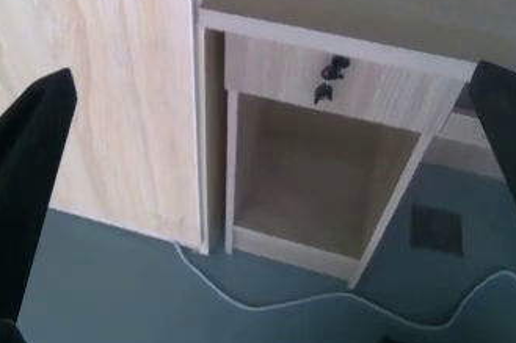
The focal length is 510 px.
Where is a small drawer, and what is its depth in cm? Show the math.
Location: (391, 96)
Opposite edges: (226, 60), (450, 108)
Size in the image = sqrt((450 - 226)**2 + (108 - 60)**2) = 229 px
Physical size ~ 28.3 cm
Depth = focal length * physical size / size in the image = 510 * 28.3 / 229 = 63.0 cm
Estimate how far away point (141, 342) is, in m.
1.002
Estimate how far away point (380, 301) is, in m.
1.052
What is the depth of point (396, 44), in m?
0.565
